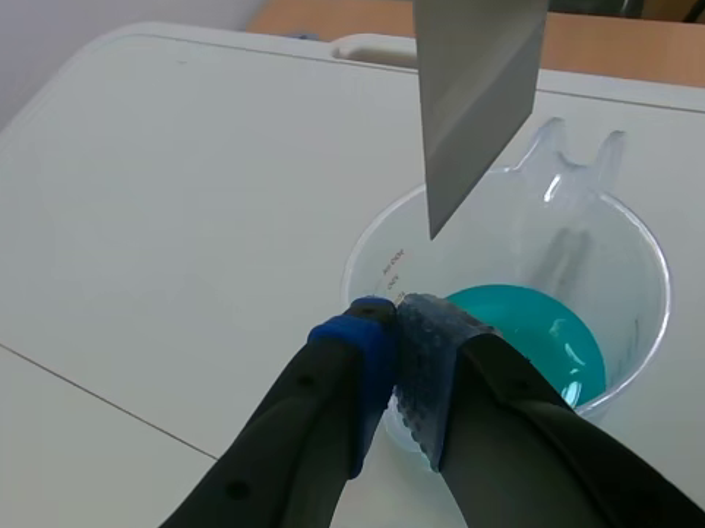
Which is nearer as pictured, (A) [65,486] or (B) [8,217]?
(A) [65,486]

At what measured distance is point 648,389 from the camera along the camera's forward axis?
8.77 inches

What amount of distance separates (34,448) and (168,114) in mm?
223

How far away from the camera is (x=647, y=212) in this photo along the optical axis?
0.27m

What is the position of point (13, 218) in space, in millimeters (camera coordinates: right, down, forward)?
(-219, -29, 369)

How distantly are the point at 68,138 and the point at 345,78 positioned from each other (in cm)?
19.8

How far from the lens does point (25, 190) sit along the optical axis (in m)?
0.38

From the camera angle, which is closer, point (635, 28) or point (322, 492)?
point (322, 492)

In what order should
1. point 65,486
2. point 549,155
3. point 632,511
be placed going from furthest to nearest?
point 65,486
point 549,155
point 632,511

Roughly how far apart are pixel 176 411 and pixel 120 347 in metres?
0.05

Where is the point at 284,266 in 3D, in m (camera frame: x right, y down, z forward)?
(-0.035, 0.002, 0.298)

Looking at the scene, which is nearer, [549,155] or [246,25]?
[549,155]

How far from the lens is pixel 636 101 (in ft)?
0.98

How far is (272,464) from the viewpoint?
0.236 ft

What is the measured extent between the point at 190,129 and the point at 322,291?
0.16 metres

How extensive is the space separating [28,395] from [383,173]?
22.2cm

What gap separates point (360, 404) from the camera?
10.7 centimetres

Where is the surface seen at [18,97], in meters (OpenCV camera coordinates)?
(-0.325, -0.162, 0.561)

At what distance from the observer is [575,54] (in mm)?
698

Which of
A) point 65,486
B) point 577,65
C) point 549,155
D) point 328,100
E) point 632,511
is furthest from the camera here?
point 577,65

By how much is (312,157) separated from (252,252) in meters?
0.07

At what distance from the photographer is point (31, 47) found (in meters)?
0.56

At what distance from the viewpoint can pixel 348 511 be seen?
22.5cm
